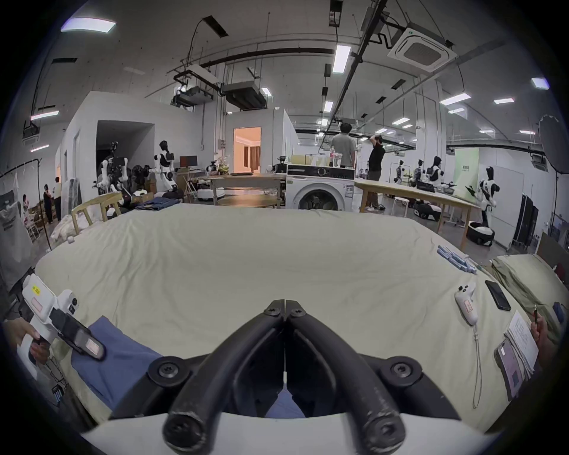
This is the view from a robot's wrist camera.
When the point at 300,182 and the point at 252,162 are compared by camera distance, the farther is the point at 252,162.
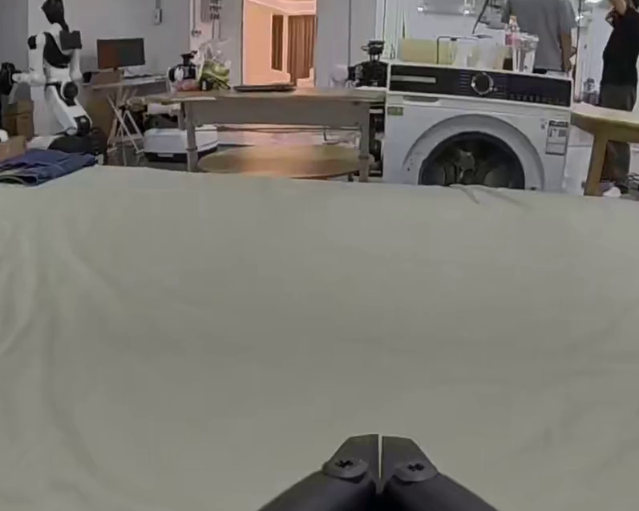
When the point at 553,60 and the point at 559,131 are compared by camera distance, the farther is the point at 553,60.
